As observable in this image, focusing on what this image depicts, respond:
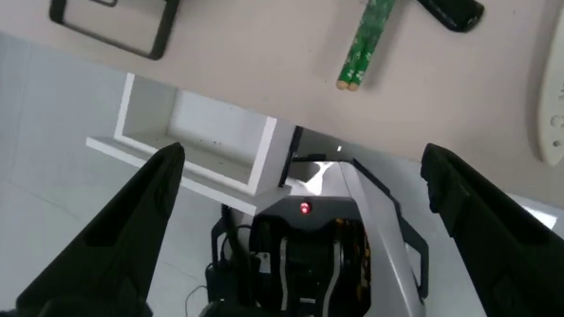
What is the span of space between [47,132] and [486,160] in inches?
63.58

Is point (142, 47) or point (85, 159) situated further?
point (85, 159)

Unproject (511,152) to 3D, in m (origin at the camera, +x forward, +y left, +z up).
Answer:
(0.189, -0.142, 0.004)

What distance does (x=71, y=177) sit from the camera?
1350 mm

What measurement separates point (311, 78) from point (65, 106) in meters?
1.395

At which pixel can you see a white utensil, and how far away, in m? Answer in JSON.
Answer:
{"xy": [561, 84], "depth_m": 0.174}

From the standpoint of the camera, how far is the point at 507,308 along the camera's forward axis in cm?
7.6

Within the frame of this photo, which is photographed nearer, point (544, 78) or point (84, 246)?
point (84, 246)

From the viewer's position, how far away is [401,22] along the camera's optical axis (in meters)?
0.203

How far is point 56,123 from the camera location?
130.0 cm

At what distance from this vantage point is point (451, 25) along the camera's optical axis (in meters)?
0.181

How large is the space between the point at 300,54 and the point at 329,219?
0.630m

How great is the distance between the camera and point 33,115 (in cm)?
133.0

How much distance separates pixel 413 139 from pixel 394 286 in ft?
2.098

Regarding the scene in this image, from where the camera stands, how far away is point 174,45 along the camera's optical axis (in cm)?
25.1

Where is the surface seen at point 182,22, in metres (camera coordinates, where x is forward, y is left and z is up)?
(0.248, 0.080, 0.110)

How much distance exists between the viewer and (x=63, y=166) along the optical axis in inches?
53.16

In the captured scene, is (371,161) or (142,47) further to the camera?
(371,161)
